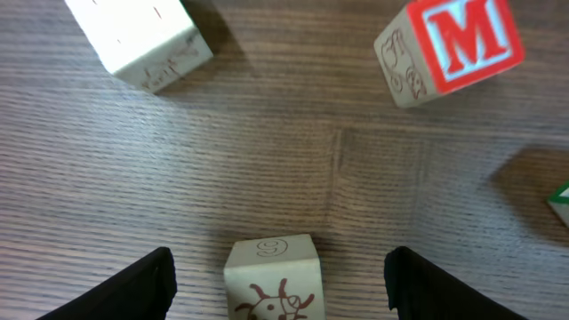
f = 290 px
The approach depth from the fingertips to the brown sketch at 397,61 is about 4.0 centimeters.
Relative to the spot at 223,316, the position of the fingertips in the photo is higher.
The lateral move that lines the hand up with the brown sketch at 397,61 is 4.2 centimeters right.
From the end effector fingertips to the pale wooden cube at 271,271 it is 0.7 centimeters.
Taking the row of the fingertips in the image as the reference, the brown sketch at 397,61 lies above it.
